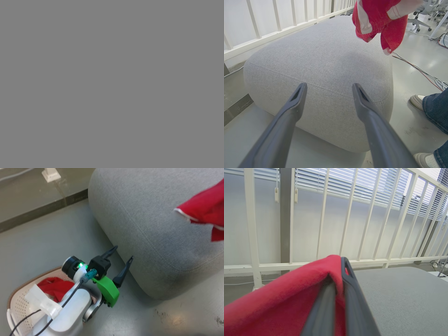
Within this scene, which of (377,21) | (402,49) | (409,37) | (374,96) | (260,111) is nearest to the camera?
(377,21)

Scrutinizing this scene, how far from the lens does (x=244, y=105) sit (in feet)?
1.802

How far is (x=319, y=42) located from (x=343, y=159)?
0.478 m

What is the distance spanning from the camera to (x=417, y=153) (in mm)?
478

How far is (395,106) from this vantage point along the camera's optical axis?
0.713 metres

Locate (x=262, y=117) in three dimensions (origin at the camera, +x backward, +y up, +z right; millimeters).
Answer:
(-541, -170, -369)

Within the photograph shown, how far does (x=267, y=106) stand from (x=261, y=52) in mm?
206

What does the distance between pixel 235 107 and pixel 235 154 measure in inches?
8.39

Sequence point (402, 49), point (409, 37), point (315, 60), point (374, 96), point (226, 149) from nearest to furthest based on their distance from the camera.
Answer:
point (374, 96) < point (315, 60) < point (226, 149) < point (402, 49) < point (409, 37)

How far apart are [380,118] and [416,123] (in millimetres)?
714

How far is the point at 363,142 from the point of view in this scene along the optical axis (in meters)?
0.341

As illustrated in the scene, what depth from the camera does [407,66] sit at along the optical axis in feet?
3.751

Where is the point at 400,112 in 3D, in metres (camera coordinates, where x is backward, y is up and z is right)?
(-0.677, -0.163, 0.363)

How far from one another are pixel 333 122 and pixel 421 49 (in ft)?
5.767

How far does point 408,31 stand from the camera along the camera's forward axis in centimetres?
227.3

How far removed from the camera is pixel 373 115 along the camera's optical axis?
0.256 ft

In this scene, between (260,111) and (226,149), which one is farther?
(260,111)

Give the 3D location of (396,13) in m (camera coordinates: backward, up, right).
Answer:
(-0.212, 0.130, 0.112)

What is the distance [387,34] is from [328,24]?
1.563 ft

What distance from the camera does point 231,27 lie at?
672 millimetres

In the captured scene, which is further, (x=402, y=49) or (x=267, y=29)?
(x=402, y=49)

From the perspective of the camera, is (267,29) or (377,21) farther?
(267,29)

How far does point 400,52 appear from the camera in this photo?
1392mm
